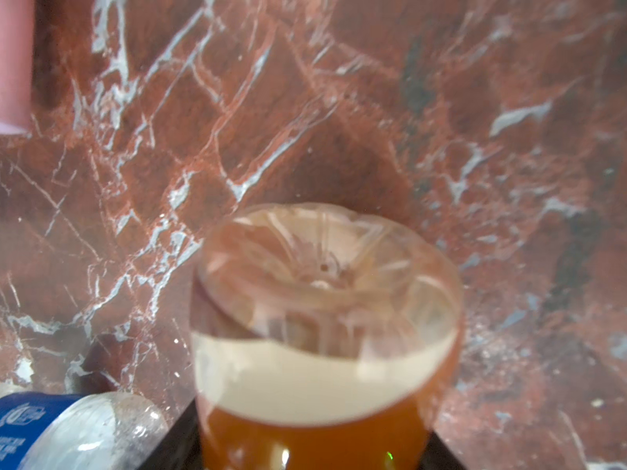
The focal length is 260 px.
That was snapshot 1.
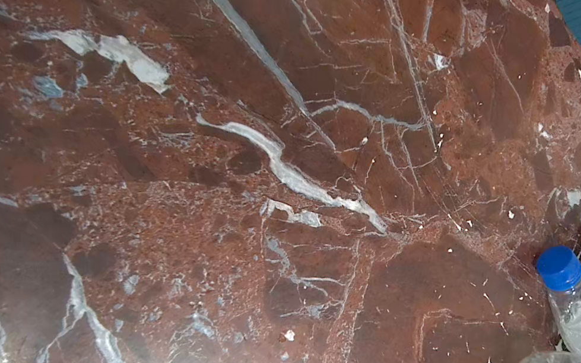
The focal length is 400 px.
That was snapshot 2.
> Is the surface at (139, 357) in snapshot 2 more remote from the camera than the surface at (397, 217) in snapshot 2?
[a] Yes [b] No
[b]
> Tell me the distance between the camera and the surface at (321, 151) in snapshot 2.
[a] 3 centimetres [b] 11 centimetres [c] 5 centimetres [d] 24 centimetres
[d]
